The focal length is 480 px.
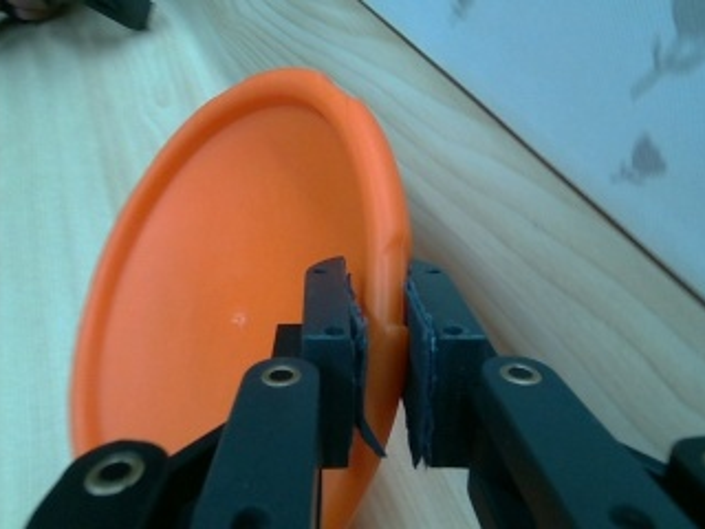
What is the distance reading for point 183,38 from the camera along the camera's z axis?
306mm

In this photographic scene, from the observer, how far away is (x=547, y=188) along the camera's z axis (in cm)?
18.3

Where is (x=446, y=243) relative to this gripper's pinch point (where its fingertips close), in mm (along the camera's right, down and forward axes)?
(30, -14, 67)

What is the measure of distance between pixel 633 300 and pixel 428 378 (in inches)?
4.30

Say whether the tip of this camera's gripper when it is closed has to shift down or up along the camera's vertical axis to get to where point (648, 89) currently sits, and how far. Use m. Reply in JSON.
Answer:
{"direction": "up", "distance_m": 0.052}

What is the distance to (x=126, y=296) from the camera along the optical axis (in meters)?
0.193

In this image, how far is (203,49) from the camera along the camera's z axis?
0.293m

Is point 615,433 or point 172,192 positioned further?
point 172,192

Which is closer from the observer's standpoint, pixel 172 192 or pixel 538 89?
pixel 538 89

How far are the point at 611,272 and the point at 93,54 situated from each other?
1.122 ft

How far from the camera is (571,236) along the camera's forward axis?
0.559 feet

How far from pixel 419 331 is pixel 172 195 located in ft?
0.516

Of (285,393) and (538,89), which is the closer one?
(285,393)

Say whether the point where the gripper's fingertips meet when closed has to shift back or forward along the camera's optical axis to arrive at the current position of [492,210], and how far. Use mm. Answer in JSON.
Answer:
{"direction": "forward", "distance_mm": 70}

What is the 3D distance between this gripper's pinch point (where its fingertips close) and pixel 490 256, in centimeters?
7.5

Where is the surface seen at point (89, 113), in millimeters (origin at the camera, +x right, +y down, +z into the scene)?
(-158, -91, 280)

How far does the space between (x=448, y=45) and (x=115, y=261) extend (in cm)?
17.0

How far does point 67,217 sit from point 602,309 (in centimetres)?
23.9

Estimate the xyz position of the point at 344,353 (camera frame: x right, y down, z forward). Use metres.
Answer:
(-0.001, 0.014, 0.075)

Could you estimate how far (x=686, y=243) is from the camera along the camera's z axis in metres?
0.141

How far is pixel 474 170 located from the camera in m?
0.195

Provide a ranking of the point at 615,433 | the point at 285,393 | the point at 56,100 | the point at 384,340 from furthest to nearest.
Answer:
the point at 56,100, the point at 615,433, the point at 384,340, the point at 285,393

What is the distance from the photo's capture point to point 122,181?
0.238 metres

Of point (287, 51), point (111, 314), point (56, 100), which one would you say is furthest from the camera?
point (56, 100)

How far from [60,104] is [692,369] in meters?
0.346

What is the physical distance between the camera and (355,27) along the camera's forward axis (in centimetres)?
26.8

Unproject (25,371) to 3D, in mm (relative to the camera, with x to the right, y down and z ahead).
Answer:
(-133, 43, 188)
